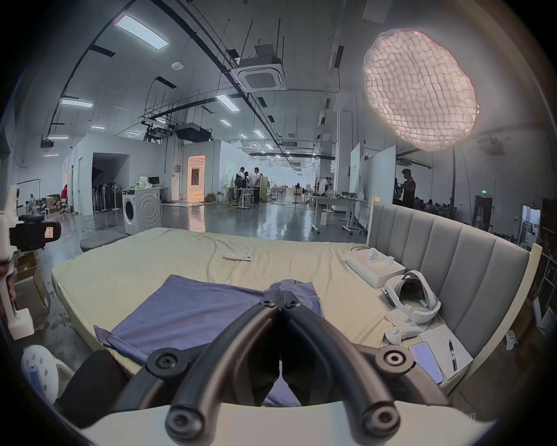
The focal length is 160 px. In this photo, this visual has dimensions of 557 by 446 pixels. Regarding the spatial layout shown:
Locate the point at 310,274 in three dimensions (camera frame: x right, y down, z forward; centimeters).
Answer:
(15.5, 24.8, 76.2)

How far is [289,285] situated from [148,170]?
26.682ft

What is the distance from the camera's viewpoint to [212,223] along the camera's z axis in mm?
3702

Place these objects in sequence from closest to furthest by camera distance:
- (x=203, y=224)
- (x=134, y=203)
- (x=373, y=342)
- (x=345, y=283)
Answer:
(x=373, y=342) → (x=345, y=283) → (x=134, y=203) → (x=203, y=224)

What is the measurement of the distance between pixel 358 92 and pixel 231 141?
616.7 centimetres

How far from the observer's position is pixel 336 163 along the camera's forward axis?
564.2cm

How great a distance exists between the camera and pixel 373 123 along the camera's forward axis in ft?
17.657

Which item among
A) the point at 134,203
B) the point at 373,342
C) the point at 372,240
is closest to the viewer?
the point at 373,342

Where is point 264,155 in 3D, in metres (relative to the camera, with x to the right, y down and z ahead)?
(-0.625, -3.015, 6.981)

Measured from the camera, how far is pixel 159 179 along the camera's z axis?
21.058ft

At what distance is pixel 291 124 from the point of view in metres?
6.928

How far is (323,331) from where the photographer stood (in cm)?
6.3

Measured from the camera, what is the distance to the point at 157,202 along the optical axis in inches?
98.39

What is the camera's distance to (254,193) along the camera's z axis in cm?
674.6

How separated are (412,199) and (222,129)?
819.1 centimetres

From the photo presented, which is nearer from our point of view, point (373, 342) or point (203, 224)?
point (373, 342)

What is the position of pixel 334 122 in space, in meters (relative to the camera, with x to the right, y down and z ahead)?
(2.415, -4.368, 6.024)

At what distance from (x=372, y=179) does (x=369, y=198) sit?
44.2 centimetres

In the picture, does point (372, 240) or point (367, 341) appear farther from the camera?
point (372, 240)

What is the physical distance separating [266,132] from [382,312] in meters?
8.112

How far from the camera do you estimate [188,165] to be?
696.4cm

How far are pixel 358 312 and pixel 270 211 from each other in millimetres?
5209

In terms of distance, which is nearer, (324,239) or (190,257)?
(190,257)
